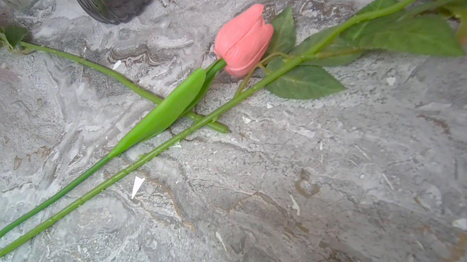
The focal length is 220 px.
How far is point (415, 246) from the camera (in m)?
0.125
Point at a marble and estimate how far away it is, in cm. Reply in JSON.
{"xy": [361, 195], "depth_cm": 14.0}
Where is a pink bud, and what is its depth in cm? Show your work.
Position in the image: (244, 37)
Edges: (222, 58), (271, 25)
Apparent size = sqrt((271 - 222)^2 + (58 - 25)^2) = 59 px
Actual size: about 4.2 cm
Depth = focal length * actual size / apparent size = 220 * 4.2 / 59 = 15.7 cm
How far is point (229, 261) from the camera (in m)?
0.155
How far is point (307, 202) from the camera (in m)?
0.149
